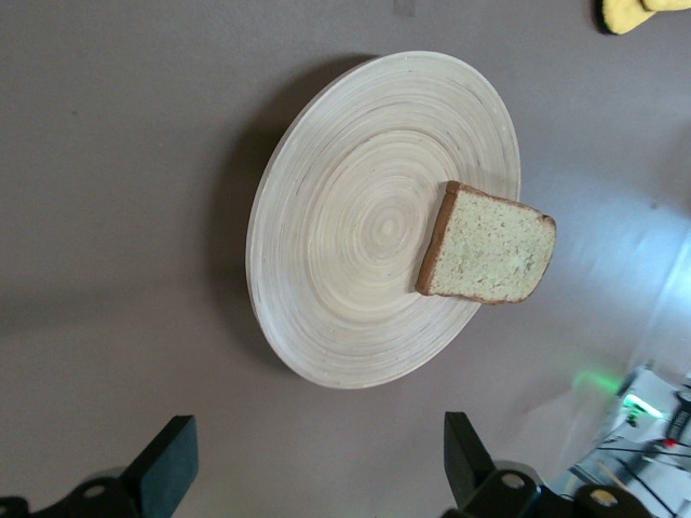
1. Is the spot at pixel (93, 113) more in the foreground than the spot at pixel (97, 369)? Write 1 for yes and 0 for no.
1
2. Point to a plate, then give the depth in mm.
(346, 237), 367 millimetres
